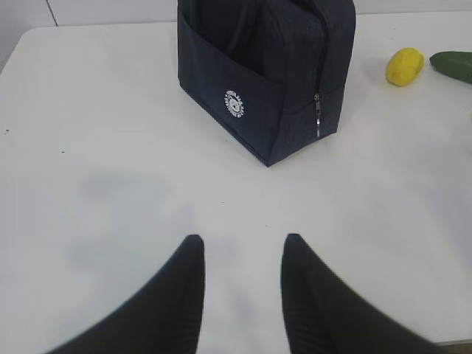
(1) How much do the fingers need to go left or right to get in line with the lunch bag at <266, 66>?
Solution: 1.0 inches right
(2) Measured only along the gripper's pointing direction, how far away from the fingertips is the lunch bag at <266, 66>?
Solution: about 10.4 inches
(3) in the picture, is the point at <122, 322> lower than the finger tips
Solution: yes
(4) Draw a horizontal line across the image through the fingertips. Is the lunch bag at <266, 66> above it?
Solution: yes
